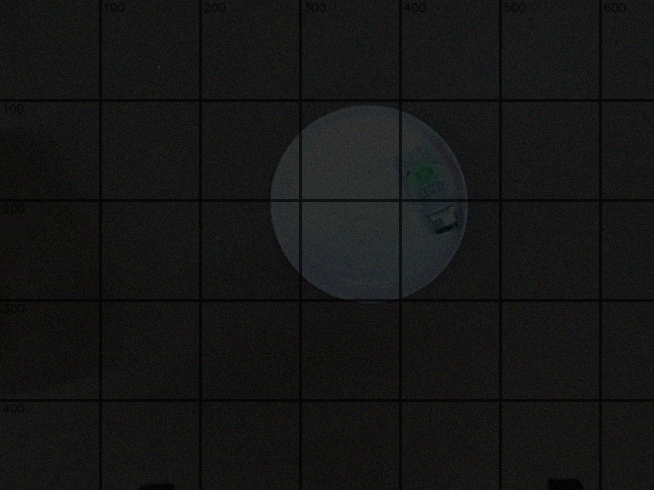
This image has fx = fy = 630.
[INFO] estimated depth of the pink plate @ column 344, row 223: 605 mm
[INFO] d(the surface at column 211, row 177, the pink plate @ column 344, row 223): 135 mm
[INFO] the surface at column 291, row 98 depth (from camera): 598 mm
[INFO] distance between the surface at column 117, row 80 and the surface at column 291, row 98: 165 mm
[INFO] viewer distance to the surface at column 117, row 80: 621 mm
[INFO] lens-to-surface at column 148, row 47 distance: 611 mm
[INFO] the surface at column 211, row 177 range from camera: 622 mm
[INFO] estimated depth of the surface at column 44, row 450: 696 mm
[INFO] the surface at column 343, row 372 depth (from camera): 633 mm
